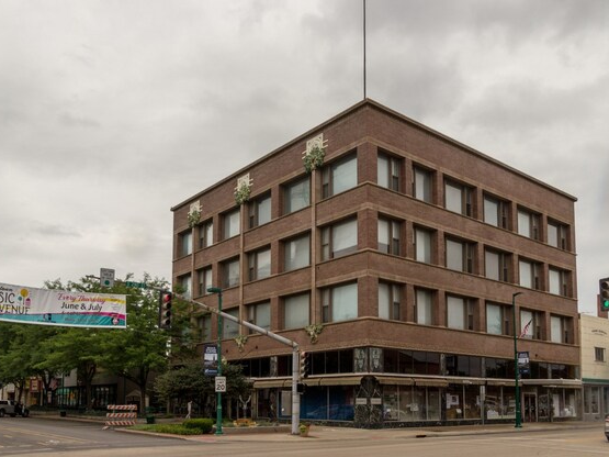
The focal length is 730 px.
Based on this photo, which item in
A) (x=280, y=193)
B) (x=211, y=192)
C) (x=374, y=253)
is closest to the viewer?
(x=374, y=253)

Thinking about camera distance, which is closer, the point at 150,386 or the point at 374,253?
the point at 374,253

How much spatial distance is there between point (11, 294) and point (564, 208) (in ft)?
155

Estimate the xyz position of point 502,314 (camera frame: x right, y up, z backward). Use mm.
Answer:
(15206, -6633, -56826)

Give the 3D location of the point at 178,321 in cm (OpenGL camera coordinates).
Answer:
(-1065, -782, -6175)

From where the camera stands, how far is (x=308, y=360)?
4911 cm

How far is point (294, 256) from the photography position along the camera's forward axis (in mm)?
53527

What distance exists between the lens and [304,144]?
52665mm

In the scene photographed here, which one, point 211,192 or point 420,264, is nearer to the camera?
point 420,264

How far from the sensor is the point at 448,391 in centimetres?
4960

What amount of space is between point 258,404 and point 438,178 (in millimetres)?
21243

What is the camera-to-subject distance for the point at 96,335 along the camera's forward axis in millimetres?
56023

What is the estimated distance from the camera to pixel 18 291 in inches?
1581

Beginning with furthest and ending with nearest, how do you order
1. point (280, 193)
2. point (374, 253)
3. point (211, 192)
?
point (211, 192)
point (280, 193)
point (374, 253)

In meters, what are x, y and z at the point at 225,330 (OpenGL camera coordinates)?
(-6.61, -8.49, -61.32)

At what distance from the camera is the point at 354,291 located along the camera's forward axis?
4632 cm

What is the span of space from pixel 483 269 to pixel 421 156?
10507 mm

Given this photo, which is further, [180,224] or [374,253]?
[180,224]

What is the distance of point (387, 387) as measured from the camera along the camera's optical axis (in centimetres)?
4513

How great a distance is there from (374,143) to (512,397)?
75.6ft

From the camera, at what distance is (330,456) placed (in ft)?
76.0

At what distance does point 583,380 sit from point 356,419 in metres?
29.1

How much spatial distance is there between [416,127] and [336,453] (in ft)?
98.4
